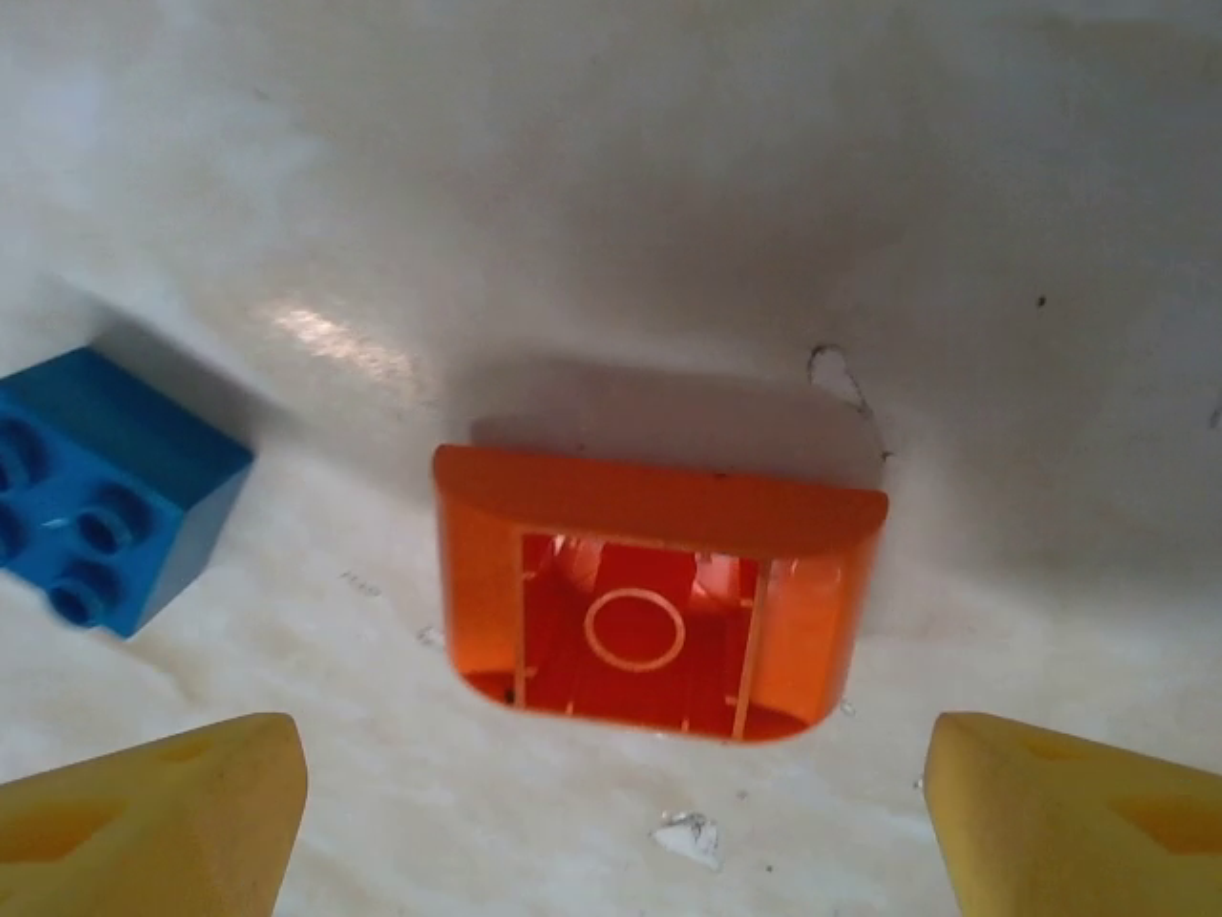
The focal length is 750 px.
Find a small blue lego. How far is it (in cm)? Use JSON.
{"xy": [121, 486], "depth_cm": 10.5}
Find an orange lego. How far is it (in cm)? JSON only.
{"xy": [669, 600], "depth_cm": 9.6}
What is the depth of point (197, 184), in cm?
10.3
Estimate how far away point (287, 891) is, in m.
0.18
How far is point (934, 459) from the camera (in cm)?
10.4
